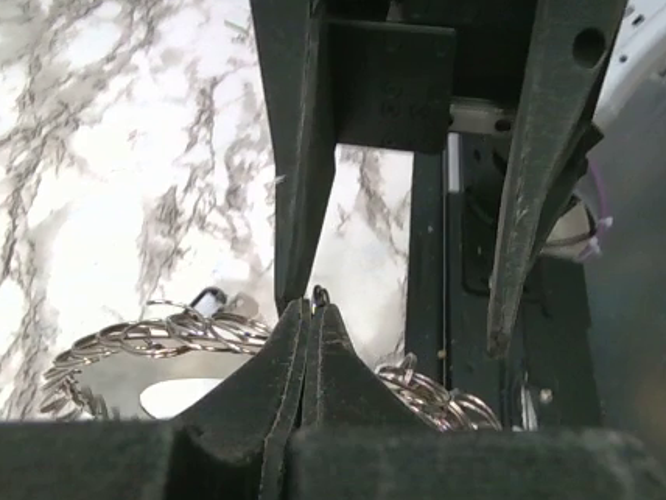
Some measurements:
> Estimate the camera's range to the spot at pixel <660, 276>. No need to be exact. Tell me briefly.
Approximately 22 in.
> distance from camera to the spot at pixel <229, 306>? No need to be exact. Tell me briefly.
Looks like 18 in.
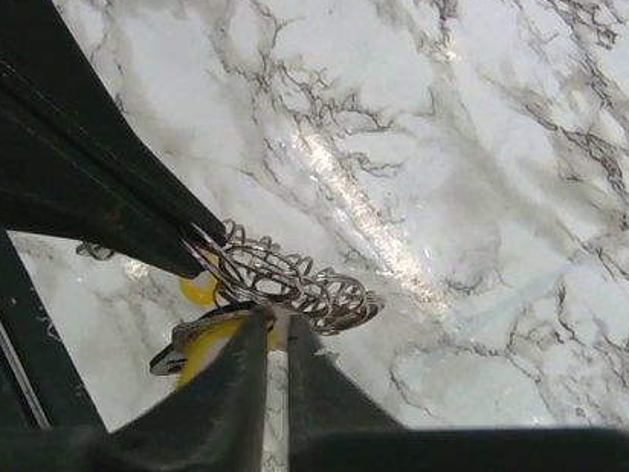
> Estimate the camera's range to the spot at pixel <151, 197>. No need to be exact. Tell me briefly.
Approximately 5 in.
> distance from camera to the spot at pixel <240, 451>? No need to be exact. Tell me briefly.
Looks like 3 in.
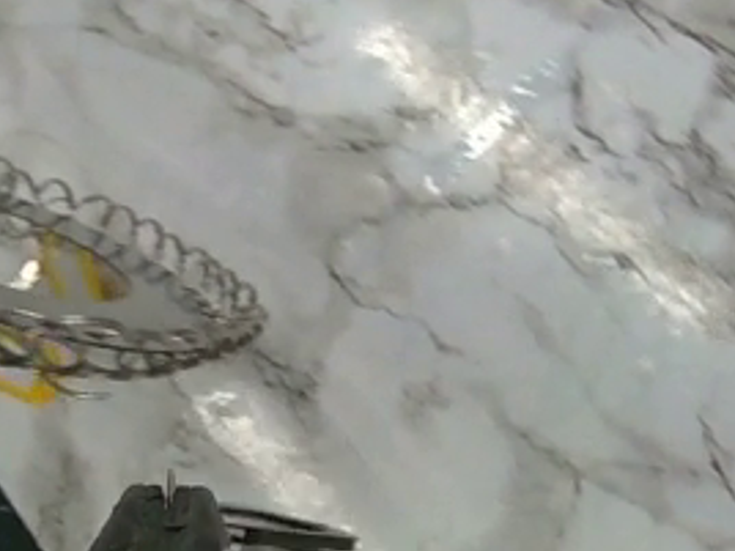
> Estimate the camera's range to the spot at pixel <119, 467>. No need to be exact. Tell me briefly.
Approximately 15 in.
> distance from camera to the spot at pixel <434, 478>? No need to be exact. Tell me briefly.
Looks like 13 in.
